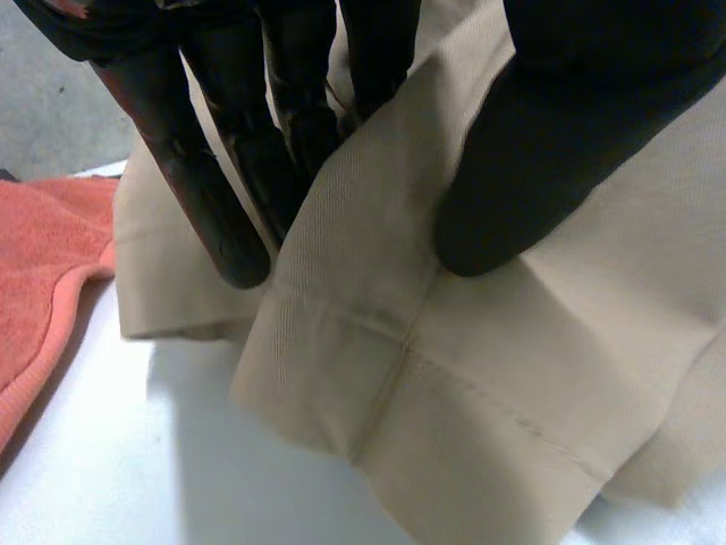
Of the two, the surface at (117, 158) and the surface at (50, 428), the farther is the surface at (117, 158).
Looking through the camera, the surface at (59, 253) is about 28.3 cm away.
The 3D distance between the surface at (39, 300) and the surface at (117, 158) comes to 45.1 cm.
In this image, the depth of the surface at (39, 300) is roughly 23.1 cm.
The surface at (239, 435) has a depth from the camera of 14.8 cm.
